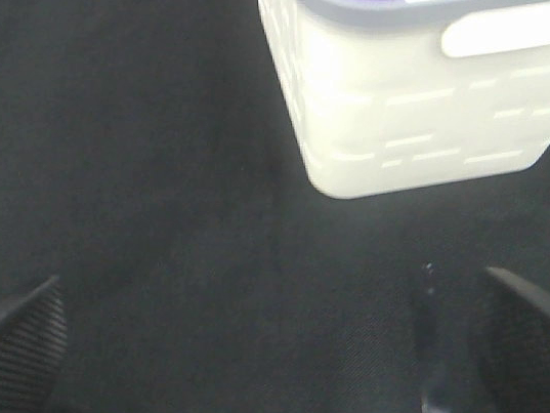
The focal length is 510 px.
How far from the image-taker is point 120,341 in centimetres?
37.4

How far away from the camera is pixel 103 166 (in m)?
0.47

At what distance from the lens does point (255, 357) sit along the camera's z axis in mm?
365

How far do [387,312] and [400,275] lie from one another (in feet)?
0.10

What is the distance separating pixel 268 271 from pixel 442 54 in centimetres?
20.2

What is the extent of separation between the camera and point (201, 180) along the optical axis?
453 mm

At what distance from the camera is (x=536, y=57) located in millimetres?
303

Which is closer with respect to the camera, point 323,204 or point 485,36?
point 485,36

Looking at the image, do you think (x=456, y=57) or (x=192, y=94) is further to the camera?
(x=192, y=94)

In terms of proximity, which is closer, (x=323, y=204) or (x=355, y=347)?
(x=355, y=347)

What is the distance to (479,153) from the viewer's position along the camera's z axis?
1.278 ft

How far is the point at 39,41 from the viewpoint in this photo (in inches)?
22.45

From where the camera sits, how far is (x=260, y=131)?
0.48m

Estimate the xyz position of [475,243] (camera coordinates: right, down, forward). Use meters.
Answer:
(0.155, 0.028, 0.403)

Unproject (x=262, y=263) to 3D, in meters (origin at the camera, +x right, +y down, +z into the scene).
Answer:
(-0.010, 0.045, 0.405)

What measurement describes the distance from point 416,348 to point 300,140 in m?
0.19

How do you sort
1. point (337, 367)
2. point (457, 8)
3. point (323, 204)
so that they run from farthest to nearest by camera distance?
1. point (323, 204)
2. point (337, 367)
3. point (457, 8)

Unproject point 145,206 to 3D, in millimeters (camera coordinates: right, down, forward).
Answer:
(-111, 0, 440)

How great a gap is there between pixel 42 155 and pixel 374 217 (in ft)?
1.01

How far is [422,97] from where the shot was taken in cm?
32.3

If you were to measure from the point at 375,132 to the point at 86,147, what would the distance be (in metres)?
0.28

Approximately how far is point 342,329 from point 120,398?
158 millimetres

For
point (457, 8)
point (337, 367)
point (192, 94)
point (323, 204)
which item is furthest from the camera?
point (192, 94)
